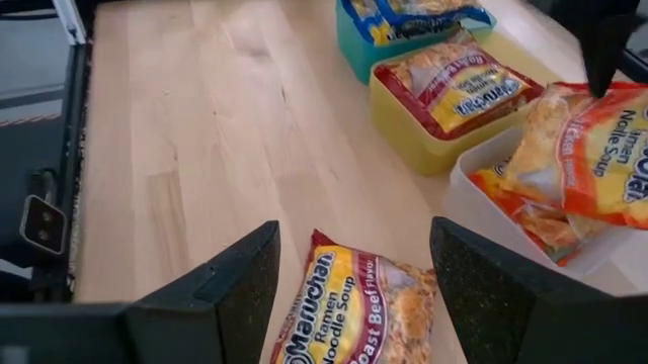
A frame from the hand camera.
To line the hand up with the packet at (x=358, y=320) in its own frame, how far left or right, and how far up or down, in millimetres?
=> right by 16 millimeters, down by 125 millimeters
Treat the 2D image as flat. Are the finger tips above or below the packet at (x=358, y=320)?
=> above
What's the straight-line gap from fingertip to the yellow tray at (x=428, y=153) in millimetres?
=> 231 millimeters
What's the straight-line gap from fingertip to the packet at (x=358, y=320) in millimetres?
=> 158 millimeters
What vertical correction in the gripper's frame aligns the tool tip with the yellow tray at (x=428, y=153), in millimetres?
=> down by 29 millimeters
